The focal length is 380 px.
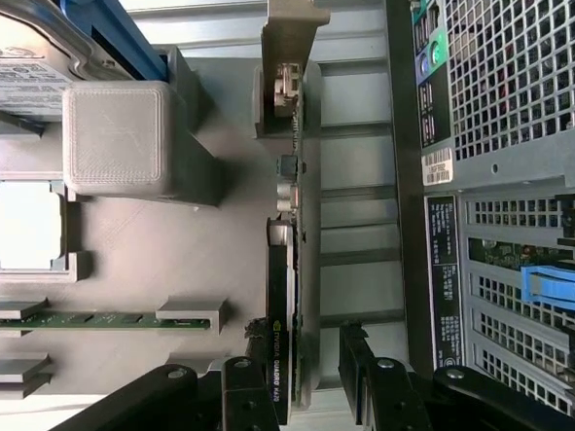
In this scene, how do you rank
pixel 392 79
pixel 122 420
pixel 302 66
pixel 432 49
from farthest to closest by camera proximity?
1. pixel 392 79
2. pixel 432 49
3. pixel 302 66
4. pixel 122 420

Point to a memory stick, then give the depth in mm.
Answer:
[91,322], 213 mm

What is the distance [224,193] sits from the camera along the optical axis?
0.774ft

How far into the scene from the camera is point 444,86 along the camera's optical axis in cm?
19.2

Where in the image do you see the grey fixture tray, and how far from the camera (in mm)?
(228, 238), 236 mm

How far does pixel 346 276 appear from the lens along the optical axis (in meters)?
0.244

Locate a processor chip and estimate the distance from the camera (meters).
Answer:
(22, 224), 0.216 meters

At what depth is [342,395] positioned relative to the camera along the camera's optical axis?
0.801 feet

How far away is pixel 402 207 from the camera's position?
0.746ft

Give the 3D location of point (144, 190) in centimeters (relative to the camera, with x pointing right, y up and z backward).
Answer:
(-3.7, 0.6, -9.8)

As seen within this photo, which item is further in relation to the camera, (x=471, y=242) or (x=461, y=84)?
(x=471, y=242)

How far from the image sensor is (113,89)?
9.5cm

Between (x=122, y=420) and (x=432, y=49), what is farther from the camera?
(x=432, y=49)

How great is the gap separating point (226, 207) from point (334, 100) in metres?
0.095

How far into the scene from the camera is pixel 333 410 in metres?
0.244

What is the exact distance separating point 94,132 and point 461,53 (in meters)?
0.157

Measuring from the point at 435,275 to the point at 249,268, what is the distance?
112 millimetres

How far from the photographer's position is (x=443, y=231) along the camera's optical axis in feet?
0.745

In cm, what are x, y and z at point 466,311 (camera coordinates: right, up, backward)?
(10.5, -5.7, -22.4)

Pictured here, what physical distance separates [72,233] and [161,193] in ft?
0.527

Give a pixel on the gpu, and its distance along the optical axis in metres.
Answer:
(283, 297), 0.162 metres
